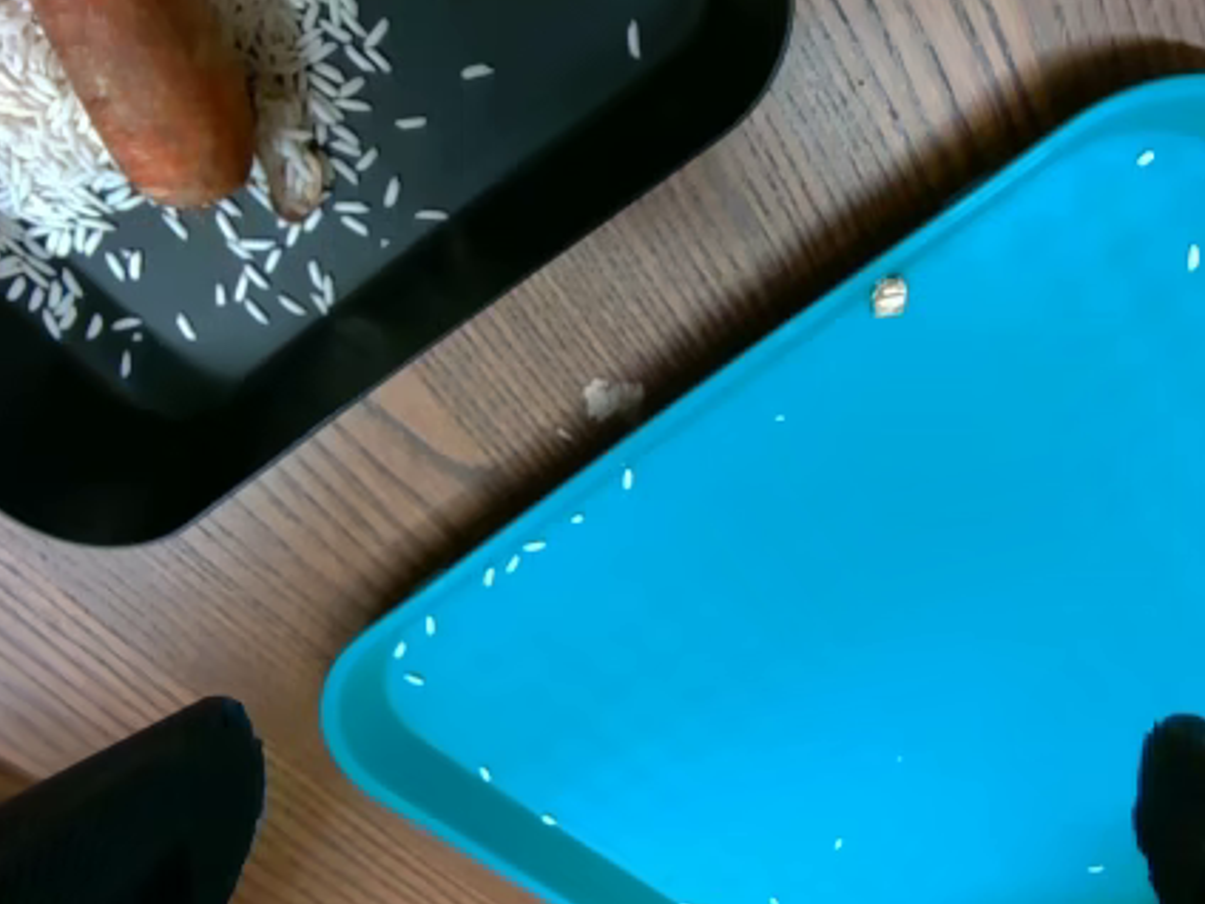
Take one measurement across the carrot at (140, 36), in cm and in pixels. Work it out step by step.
Real size ≈ 2.5 cm
Endpoints: (68, 72), (206, 4)
Size in pixels = √((206 - 68)² + (72 - 4)²) = 154 px
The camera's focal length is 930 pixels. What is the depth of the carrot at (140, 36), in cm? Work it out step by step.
Depth = focal length × real size / size in pixels = 930 × 2.5 / 154 = 15.1 cm
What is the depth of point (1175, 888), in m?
0.089
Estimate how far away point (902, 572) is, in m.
0.269
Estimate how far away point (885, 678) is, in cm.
29.0
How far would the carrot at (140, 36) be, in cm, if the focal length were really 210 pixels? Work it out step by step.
Depth = focal length × real size / size in pixels = 210 × 2.5 / 154 = 3.4 cm
